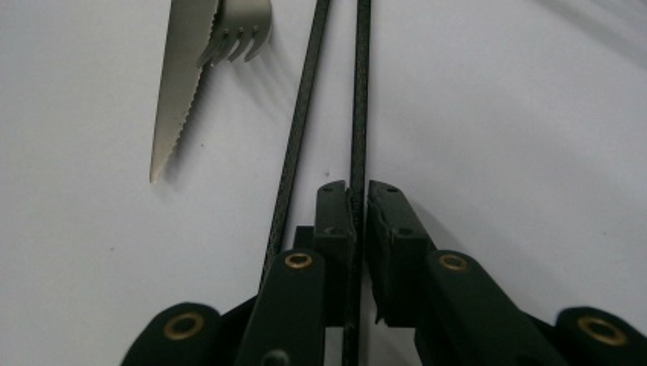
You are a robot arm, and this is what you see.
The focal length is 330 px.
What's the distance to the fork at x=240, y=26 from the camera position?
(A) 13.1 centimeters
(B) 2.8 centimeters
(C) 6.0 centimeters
(A)
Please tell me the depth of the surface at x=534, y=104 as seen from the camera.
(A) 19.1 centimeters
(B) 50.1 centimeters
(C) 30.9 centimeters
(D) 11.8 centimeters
(D)
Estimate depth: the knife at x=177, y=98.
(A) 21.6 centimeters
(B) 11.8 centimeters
(B)
